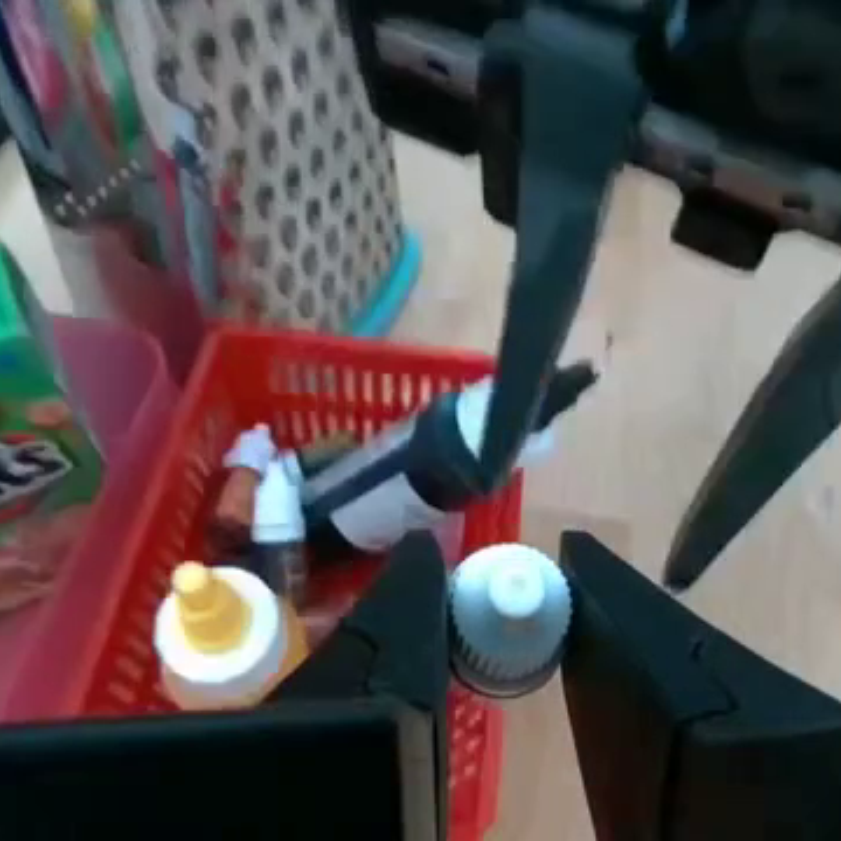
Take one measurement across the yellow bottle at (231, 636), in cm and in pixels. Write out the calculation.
True span ≈ 3.3 cm
Edge pixels: (155, 636), (302, 636)
Apparent span = 302 - 155 = 147 px
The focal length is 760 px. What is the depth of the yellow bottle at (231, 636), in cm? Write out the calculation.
Distance = focal length * true span / apparent span = 760 * 3.3 / 147 = 17.1 cm
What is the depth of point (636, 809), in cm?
7.1
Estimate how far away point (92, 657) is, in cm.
19.9
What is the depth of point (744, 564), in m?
0.285
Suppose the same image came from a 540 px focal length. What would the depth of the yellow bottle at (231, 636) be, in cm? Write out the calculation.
Distance = focal length * true span / apparent span = 540 * 3.3 / 147 = 12.1 cm
